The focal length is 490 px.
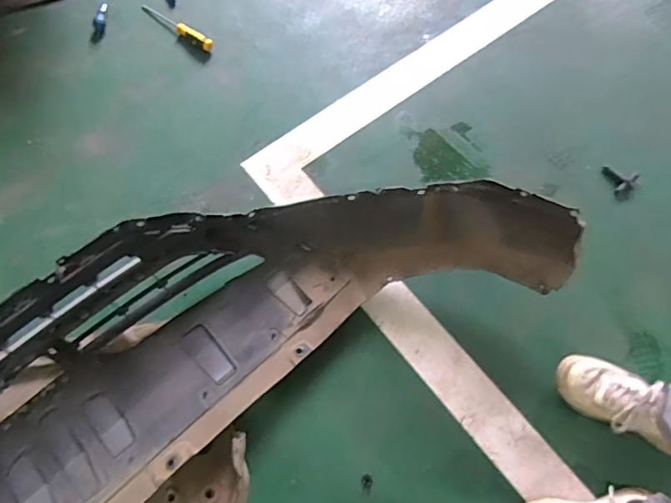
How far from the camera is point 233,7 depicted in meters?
1.38

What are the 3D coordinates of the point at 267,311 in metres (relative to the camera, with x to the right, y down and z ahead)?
(-0.137, 0.122, 1.000)

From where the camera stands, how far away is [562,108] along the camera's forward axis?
127.0 centimetres

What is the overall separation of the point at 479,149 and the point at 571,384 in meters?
0.57

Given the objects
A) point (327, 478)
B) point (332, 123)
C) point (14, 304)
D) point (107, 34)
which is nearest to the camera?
point (14, 304)

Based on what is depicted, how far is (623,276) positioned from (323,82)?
0.86m

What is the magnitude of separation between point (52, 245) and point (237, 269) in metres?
0.45

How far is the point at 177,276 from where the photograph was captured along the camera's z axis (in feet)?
3.23

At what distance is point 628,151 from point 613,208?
16.3 cm

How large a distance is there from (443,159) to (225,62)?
2.068ft

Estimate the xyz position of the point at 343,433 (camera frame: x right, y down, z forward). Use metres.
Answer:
(0.016, 0.347, 0.947)

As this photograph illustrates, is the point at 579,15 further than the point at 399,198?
Yes

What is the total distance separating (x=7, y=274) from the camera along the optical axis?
1.08m

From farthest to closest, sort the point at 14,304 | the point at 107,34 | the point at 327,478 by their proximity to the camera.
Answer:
the point at 107,34, the point at 327,478, the point at 14,304

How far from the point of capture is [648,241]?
113.6 cm

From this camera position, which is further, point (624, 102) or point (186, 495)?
point (624, 102)

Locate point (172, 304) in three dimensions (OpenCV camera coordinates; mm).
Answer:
(-335, 108, 1010)

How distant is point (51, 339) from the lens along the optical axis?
90.6cm

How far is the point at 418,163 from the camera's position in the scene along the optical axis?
3.862 feet

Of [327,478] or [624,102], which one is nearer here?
[327,478]

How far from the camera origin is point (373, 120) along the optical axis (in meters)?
1.24

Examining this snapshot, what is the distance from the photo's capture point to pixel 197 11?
4.529 feet

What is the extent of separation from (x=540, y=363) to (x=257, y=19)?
112.7 centimetres
